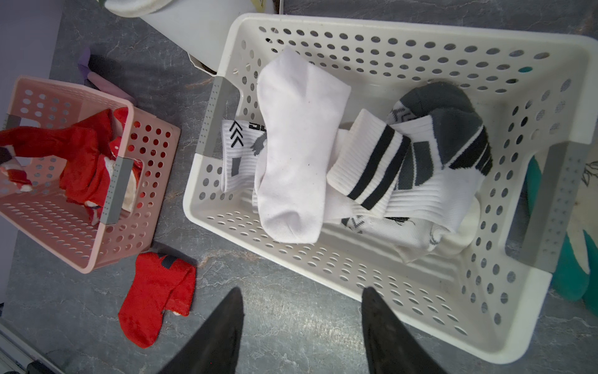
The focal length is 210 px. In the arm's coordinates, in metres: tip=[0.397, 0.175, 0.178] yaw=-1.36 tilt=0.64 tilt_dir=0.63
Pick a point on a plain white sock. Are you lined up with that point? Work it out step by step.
Plain white sock: at (297, 145)
Where the gripper would land if lowered vertically: (340, 244)
Offset right in the image ≈ -0.032 m
Offset up in the image ≈ 0.095 m
Image right, in the arm's axes = (cos(yaw), sin(yaw)) = (cos(-1.36), sin(-1.36)) = (0.209, -0.978)
Image up, in the arm's axes = (-sin(yaw), cos(yaw)) = (0.978, 0.209)
Move = offset right × image right + offset up × image up = -0.032 × (0.209, -0.978) + 0.095 × (0.978, 0.209) = (0.086, 0.051) m
Target = tip + move = (0.397, 0.175) + (0.086, 0.051) = (0.483, 0.226) m
Length of the move = √(0.086² + 0.051²) = 0.100 m
Lined up (within 0.02 m)? 0.100 ≥ 0.02, so no
